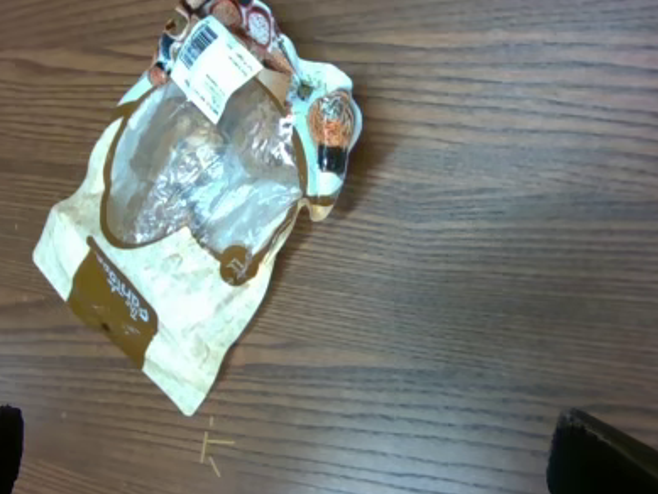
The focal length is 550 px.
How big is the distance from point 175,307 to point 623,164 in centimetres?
22.7

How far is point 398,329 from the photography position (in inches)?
11.36

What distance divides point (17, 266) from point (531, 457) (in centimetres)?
33.9

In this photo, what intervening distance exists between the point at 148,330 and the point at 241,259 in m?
0.076

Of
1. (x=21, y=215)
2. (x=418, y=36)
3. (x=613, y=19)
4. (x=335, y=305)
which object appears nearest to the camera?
(x=613, y=19)

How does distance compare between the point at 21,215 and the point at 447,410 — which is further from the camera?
the point at 21,215

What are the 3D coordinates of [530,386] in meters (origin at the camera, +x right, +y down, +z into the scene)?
(0.095, 0.067, 0.272)

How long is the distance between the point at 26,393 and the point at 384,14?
13.50 inches

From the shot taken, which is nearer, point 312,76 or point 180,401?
point 312,76

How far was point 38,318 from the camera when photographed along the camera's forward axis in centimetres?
36.4

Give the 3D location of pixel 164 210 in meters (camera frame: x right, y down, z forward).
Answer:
(-0.090, -0.020, 0.294)

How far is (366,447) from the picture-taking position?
30.0cm

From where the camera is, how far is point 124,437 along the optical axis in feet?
1.149

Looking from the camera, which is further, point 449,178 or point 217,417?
point 217,417

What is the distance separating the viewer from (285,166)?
0.266 metres

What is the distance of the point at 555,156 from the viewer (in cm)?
25.9

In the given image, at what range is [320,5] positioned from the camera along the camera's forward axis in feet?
0.932

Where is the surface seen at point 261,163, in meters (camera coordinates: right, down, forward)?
(-0.034, -0.042, 0.270)

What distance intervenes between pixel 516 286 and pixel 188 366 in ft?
0.582

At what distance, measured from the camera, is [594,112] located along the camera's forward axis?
0.829ft

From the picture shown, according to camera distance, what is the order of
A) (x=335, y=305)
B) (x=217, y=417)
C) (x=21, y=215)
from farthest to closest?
(x=21, y=215) → (x=217, y=417) → (x=335, y=305)

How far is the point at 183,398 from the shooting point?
32.7 cm
